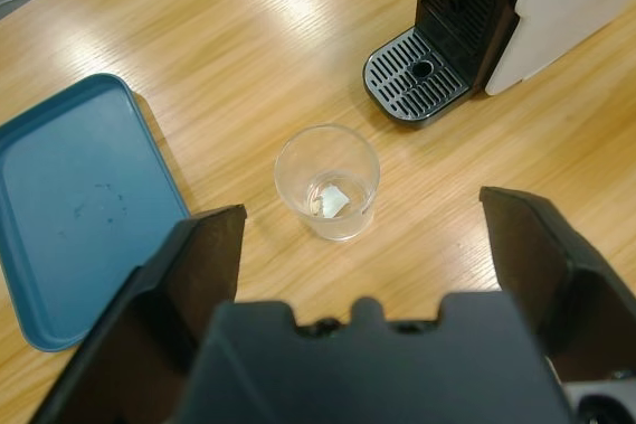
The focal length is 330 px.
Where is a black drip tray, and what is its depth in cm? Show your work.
Pixel: (410, 79)
Endpoints: (381, 48), (439, 111)
Size in the image = sqrt((439 - 381)^2 + (111 - 48)^2) = 86 px
Actual size: about 8.1 cm
Distance = focal length * actual size / size in the image = 330 * 8.1 / 86 = 31.1 cm
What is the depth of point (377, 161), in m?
0.23
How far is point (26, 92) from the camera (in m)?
0.34
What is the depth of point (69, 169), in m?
0.32
